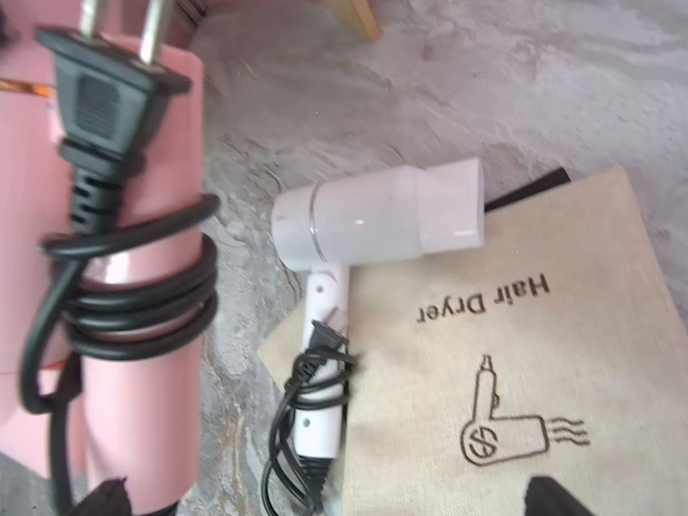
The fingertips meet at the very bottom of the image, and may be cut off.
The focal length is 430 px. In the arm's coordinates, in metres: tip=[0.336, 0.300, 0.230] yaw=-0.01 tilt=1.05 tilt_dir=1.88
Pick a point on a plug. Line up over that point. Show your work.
Plug: at (118, 89)
Spot straight below the gripper: (486, 508)
Error right in the picture ~ -0.028 m
Error up in the picture ~ 0.083 m
Picture right, in the arm's axes = (cos(yaw), sin(yaw)) = (cos(-0.01), sin(-0.01)) = (1.000, -0.010)
Picture up, in the arm's axes = (-sin(yaw), cos(yaw)) = (0.010, 1.000)
Move = error right * picture right + error up * picture up = -0.028 * (1.000, -0.010) + 0.083 * (0.010, 1.000) = (-0.027, 0.083) m
New position = tip + move = (0.336, 0.300) + (-0.027, 0.083) = (0.309, 0.383) m
Distance to move = sqrt((-0.027)**2 + 0.083**2) = 0.087 m
Lined up before moving (within 0.02 m)? 0.087 >= 0.02, so no
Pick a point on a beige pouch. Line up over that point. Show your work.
Beige pouch: at (529, 369)
Spot straight below the gripper: (486, 508)
Error right in the picture ~ 0.037 m
Error up in the picture ~ 0.070 m
Picture right, in the arm's axes = (cos(yaw), sin(yaw)) = (cos(-0.01), sin(-0.01)) = (1.000, -0.010)
Picture up, in the arm's axes = (-sin(yaw), cos(yaw)) = (0.010, 1.000)
Move = error right * picture right + error up * picture up = 0.037 * (1.000, -0.010) + 0.070 * (0.010, 1.000) = (0.038, 0.070) m
New position = tip + move = (0.336, 0.300) + (0.038, 0.070) = (0.374, 0.370) m
Distance to move = sqrt(0.038**2 + 0.070**2) = 0.080 m
Lined up before moving (within 0.02 m)? 0.080 >= 0.02, so no
